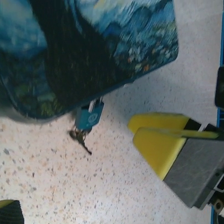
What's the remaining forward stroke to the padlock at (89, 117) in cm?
Approx. 10.7 centimetres.
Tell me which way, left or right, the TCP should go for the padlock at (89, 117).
Left.
